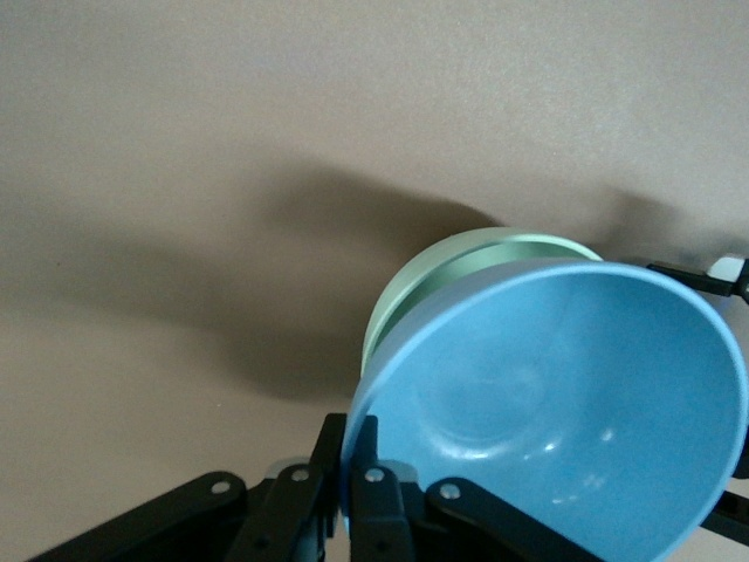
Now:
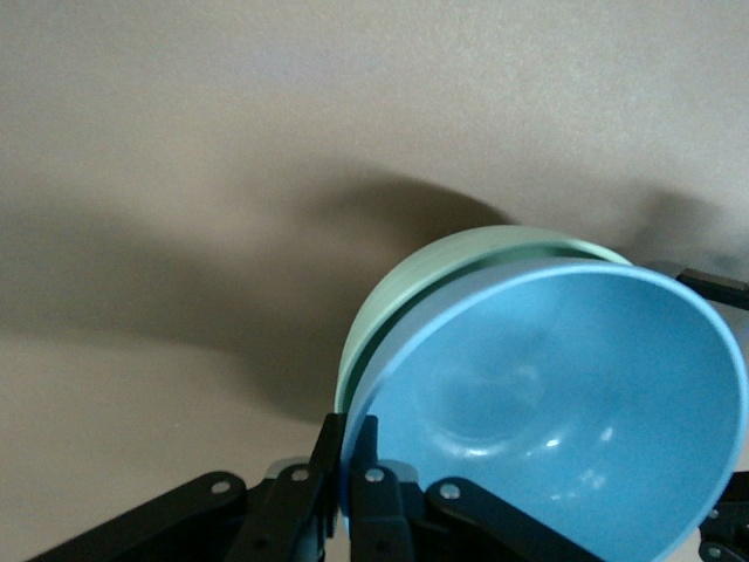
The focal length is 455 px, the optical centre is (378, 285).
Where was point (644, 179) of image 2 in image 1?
[612, 185]
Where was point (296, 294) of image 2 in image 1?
[308, 291]
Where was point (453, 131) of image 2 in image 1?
[443, 145]
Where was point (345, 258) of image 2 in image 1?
[351, 257]
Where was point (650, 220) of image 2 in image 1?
[620, 221]
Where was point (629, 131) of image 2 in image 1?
[595, 143]
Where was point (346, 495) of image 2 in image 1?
on the gripper
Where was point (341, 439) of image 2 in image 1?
on the gripper
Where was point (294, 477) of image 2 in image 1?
on the gripper
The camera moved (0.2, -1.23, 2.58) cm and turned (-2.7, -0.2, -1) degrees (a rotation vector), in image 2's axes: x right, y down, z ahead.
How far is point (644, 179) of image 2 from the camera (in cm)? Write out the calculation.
Match in image 1: (612, 185)
Lens distortion: small
Without the rotation = (612, 185) rotated by (2.7, 0.2, 1) degrees = (619, 166)
Parallax in x = 619 - 644 = -25 px
Pixels from centre = 619 - 378 = 241 px
Depth = (focal length × move right - pixels from centre × move ahead) / parallax = (455 × 0.2 - 241 × 2.58) / (-25) = (91 - 621.78) / (-25) = -530.78 / (-25) = 21.2 cm
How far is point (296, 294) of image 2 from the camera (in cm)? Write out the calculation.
Match in image 1: (308, 291)
Lens distortion: small
Without the rotation = (308, 291) rotated by (2.7, 0.2, 1) degrees = (310, 268)
Parallax in y = 268 - 294 = -26 px
Pixels from centre = 268 - 285 = -17 px
Depth = (focal length × move down - pixels from centre × move ahead) / parallax = (455 × (-1.23) - (-17) × 2.58) / (-26) = (-559.65 - (-43.86)) / (-26) = -515.79 / (-26) = 19.8 cm
